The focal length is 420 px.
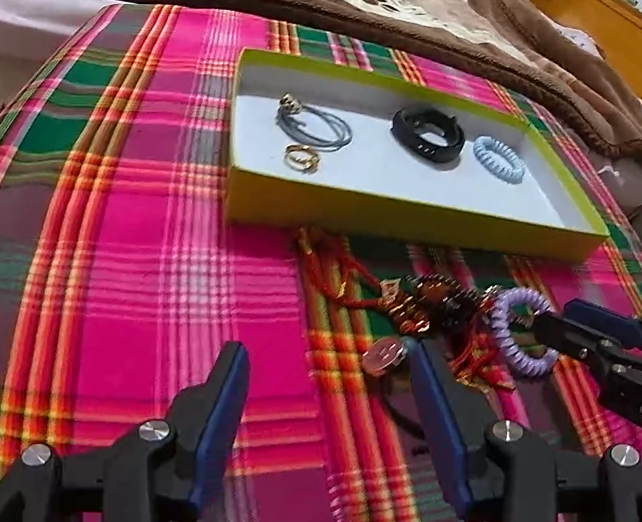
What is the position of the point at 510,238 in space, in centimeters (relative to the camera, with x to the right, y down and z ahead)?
(12.0, -1.4, 24.4)

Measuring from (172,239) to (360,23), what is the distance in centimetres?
49.7

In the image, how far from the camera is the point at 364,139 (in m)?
0.29

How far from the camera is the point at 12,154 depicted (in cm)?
18.3

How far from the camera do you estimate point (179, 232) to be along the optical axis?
19.1 centimetres

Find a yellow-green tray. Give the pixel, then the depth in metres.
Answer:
(402, 217), 0.215 metres

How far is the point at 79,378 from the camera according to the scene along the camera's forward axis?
0.14m

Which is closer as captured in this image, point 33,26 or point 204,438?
point 204,438

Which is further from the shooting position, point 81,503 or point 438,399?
point 438,399

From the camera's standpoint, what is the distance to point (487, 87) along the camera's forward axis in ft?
1.52

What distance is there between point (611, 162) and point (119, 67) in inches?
35.95

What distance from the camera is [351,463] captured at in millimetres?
148

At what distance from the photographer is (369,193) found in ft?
0.65

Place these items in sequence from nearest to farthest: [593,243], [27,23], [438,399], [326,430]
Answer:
1. [438,399]
2. [326,430]
3. [593,243]
4. [27,23]

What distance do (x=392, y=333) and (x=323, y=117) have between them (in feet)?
0.56

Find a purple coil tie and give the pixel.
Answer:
(520, 326)

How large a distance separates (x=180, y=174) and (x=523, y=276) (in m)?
0.22

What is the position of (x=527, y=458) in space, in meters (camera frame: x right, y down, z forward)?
(0.039, 0.038, 0.066)

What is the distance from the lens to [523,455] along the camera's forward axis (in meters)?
0.07
